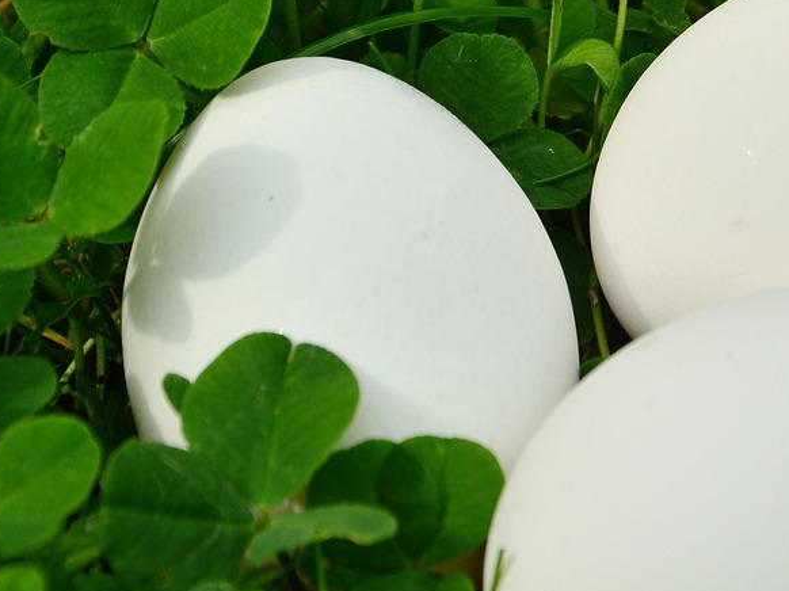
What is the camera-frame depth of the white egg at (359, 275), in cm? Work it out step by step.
Opposite edges: (122, 289), (569, 289)
Physical size across the line of sight ≈ 4.5 cm
Size in the image = 569 − 122 = 447 px
Focal length ≈ 4790 px
Distance from the camera = focal length × physical size ÷ size in the image = 4790 × 4.5 ÷ 447 = 48.2 cm
